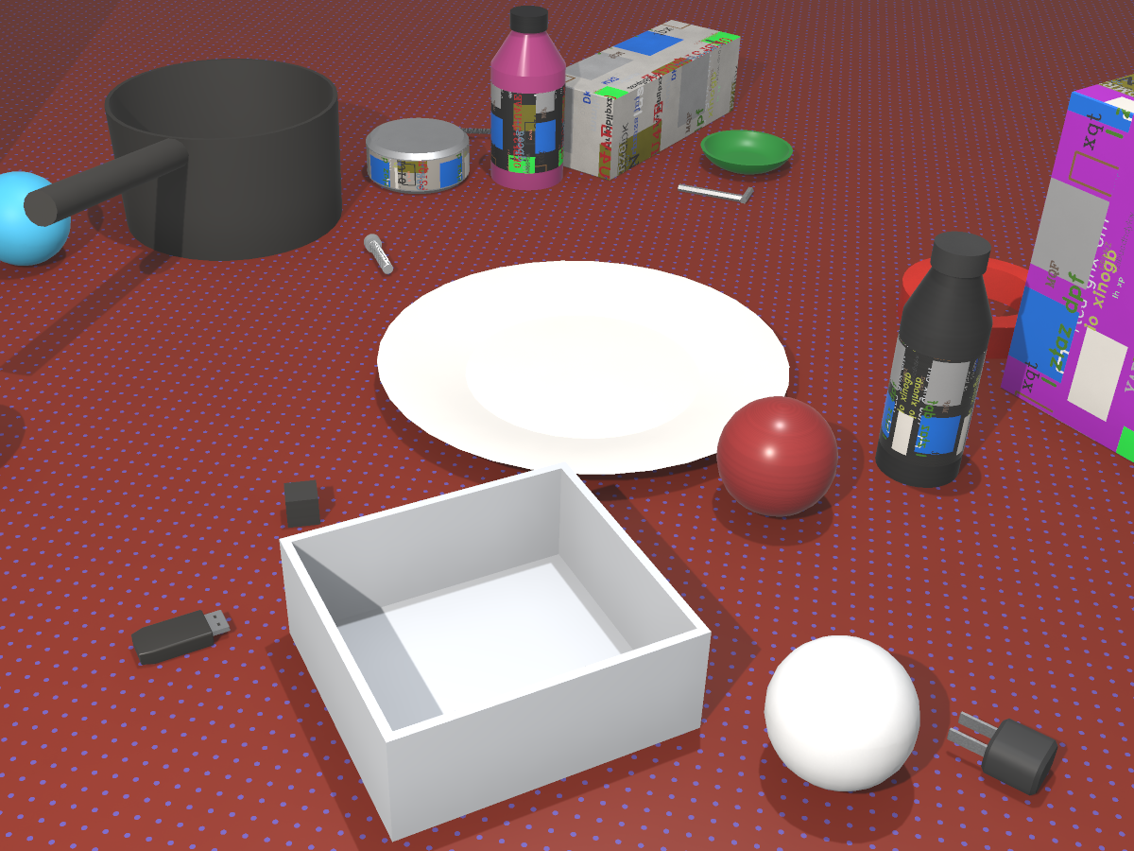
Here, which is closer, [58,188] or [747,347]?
[58,188]

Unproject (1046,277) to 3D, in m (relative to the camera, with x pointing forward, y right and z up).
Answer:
(0.833, 0.292, 0.090)

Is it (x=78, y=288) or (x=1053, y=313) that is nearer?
(x=1053, y=313)

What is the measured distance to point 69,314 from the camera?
935 mm

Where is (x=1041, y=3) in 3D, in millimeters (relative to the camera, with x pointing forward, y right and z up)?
(1609, 559, 496)

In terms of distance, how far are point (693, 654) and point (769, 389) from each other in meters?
0.29

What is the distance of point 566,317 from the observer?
0.94 meters

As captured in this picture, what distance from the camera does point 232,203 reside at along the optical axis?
98.3 centimetres

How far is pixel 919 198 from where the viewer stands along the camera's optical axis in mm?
1136

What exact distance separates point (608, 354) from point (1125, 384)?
1.046ft

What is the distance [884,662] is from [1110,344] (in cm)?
33.0

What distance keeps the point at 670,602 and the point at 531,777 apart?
99mm

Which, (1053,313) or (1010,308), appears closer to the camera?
(1053,313)

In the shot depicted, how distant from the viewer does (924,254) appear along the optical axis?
104.8 cm

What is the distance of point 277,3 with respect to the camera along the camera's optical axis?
1.53 meters

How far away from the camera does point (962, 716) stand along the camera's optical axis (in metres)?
0.63

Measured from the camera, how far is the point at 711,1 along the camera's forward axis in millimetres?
1578

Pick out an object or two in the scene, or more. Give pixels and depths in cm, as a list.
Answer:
- bolt (378, 252): 100.4 cm
- plug (178, 635): 66.2 cm
